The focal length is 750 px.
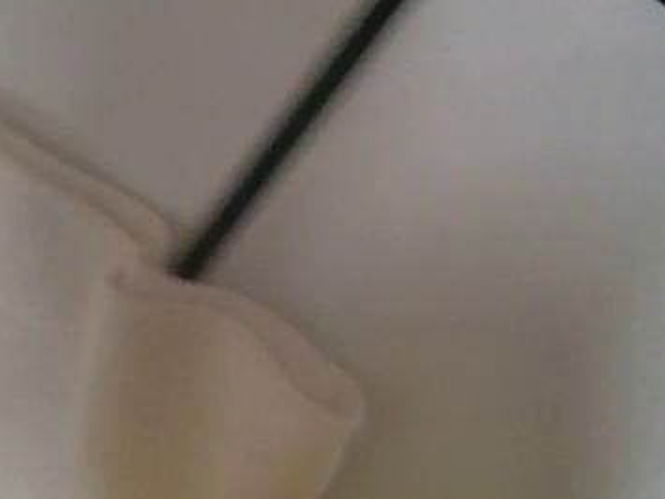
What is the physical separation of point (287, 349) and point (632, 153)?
4.4 cm

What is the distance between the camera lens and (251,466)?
9.2cm

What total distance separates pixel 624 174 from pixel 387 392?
0.117 ft

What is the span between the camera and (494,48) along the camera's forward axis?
8.4 centimetres

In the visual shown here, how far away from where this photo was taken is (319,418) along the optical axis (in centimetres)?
9.0

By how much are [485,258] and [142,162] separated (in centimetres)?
4.3

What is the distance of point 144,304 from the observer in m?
0.09

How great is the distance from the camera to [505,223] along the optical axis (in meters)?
0.09

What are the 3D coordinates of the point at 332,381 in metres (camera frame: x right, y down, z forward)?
(0.000, 0.016, 0.091)

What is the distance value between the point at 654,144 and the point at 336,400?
0.04m

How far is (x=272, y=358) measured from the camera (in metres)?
0.09

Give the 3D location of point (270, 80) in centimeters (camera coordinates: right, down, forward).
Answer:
(-0.7, -2.0, 8.8)

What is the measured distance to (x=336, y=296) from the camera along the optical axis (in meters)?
0.09

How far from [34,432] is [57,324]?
0.053 ft

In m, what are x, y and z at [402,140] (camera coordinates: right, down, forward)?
(0.008, -0.012, 0.087)

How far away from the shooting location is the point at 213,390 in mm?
92

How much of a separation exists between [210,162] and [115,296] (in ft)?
0.07

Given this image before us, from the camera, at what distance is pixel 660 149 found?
0.272 ft
